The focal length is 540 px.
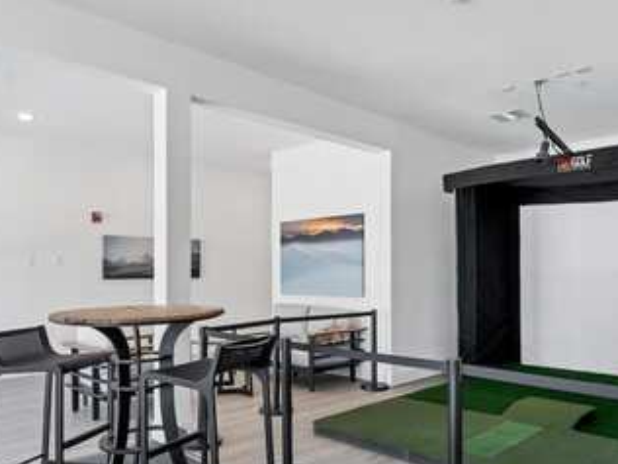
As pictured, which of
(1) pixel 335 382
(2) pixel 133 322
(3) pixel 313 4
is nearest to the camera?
(2) pixel 133 322

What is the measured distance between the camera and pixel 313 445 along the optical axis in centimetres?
390

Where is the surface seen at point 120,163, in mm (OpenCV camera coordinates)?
(-2590, -921, 7768)

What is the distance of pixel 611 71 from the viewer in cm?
446

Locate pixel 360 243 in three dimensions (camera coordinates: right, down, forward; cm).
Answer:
(64, 16, 641)

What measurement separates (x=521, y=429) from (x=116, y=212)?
5.92 meters

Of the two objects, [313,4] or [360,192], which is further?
[360,192]

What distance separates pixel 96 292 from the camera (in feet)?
24.3

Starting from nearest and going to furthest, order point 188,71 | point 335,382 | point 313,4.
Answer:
1. point 313,4
2. point 188,71
3. point 335,382

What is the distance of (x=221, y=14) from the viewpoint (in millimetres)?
3681

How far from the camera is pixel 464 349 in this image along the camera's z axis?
21.1 ft

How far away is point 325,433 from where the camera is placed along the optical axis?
13.5ft

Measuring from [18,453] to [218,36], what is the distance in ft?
10.7

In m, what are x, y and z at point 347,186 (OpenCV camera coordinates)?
(0.49, -0.53, 6.65)

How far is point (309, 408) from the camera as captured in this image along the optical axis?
4.98 meters

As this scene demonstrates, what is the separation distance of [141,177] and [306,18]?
4.81 meters

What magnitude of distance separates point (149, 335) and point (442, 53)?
3.18 m

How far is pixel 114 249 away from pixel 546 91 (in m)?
5.74

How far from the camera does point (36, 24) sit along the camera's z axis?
11.4 feet

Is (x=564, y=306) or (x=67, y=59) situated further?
(x=564, y=306)

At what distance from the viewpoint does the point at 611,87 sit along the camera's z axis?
4.82 meters

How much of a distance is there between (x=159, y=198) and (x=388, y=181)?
2909mm

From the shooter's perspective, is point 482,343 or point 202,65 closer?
point 202,65
